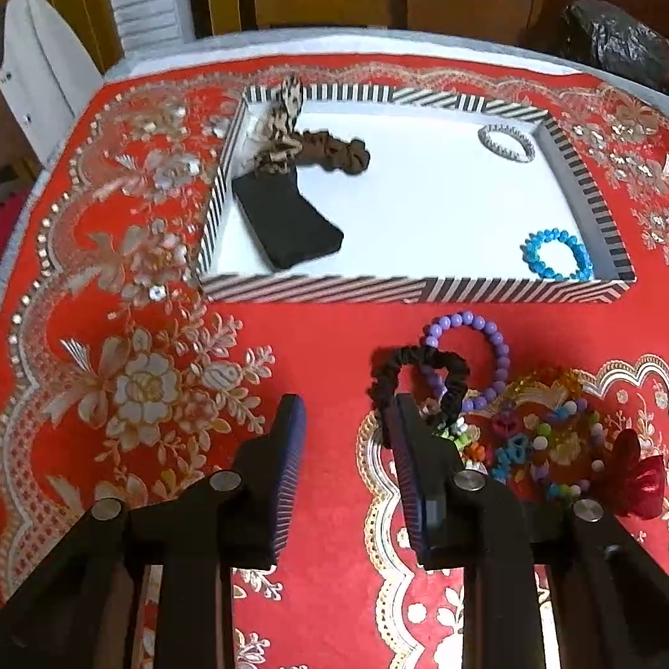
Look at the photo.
### Against the black pouch, is the red floral cloth at column 114, row 390 positioned right or left in this shot?
left

### left or right: which way should the striped box at column 605, row 247 move to be centred horizontally in the shot?
left

### Look at the red floral cloth at column 114, row 390: is the black scrunchie to its left or its right in the photo?
right

### Is the width of the black pouch larger than 0.02 meters?
yes

### In the image, to move the black scrunchie to the striped box at column 605, row 247, is the direction down or up?
up

### In the image, does the striped box at column 605, row 247 appear up or down from the red floral cloth at column 114, row 390?
up

